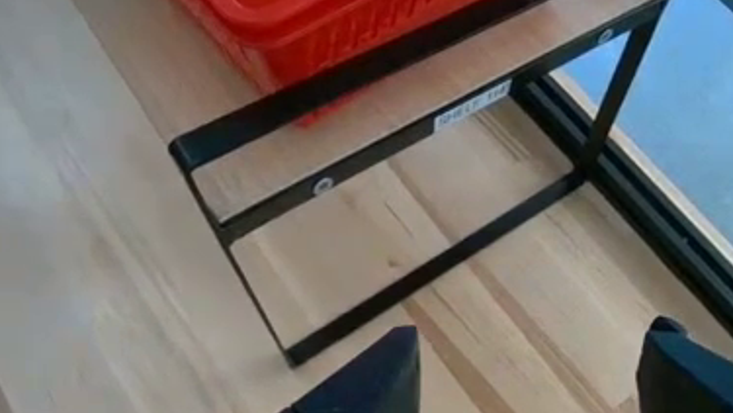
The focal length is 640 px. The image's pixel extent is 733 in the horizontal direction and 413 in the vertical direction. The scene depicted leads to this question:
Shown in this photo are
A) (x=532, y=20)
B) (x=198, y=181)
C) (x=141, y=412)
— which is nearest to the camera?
(x=198, y=181)

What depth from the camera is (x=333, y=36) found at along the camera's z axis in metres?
0.181

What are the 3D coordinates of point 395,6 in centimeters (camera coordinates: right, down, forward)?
(1.0, -5.8, 19.1)

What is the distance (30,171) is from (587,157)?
315mm

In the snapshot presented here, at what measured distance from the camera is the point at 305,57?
181 mm

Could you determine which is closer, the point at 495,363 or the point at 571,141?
the point at 495,363

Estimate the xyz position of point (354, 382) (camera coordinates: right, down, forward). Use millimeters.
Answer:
(-1, 23, 81)

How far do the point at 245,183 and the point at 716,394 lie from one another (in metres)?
0.159

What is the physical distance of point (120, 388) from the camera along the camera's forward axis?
1.064 feet

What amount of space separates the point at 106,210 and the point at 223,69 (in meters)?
0.178

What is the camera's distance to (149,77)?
0.230 meters

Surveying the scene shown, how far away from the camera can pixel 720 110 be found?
1408mm

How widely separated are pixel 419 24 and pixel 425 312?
0.175m

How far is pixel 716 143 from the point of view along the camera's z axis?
1.364m

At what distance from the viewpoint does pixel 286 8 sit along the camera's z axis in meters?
0.160

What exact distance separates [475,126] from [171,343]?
0.214 meters

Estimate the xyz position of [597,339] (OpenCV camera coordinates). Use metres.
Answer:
(0.126, 0.073, 0.329)

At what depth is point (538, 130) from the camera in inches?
15.53

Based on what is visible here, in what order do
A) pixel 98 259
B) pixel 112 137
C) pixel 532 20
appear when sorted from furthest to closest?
pixel 112 137 > pixel 98 259 > pixel 532 20

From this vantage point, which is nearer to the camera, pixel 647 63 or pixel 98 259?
pixel 98 259

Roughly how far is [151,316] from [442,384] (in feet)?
0.501

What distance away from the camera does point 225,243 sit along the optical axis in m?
0.208

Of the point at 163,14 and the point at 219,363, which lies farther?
the point at 219,363
